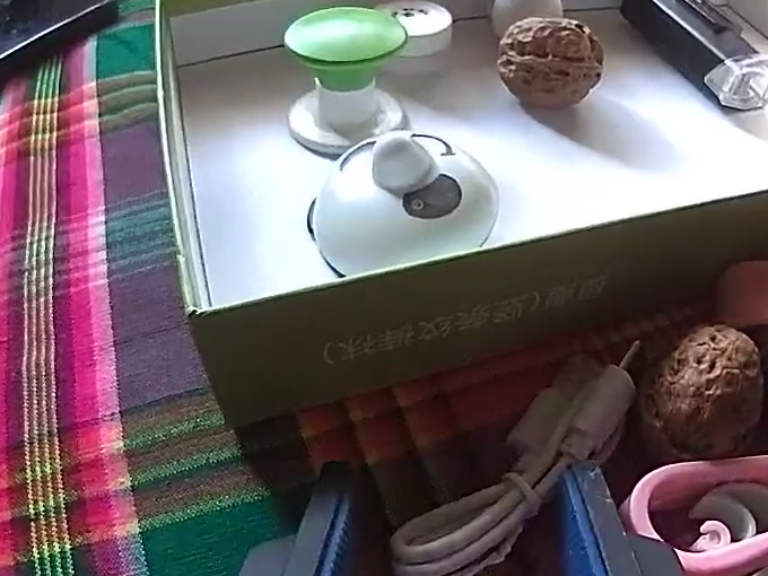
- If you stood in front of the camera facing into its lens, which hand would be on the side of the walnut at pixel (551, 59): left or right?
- Left
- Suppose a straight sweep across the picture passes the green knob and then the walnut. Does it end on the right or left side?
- Right
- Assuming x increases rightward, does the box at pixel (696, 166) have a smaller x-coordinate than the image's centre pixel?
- No
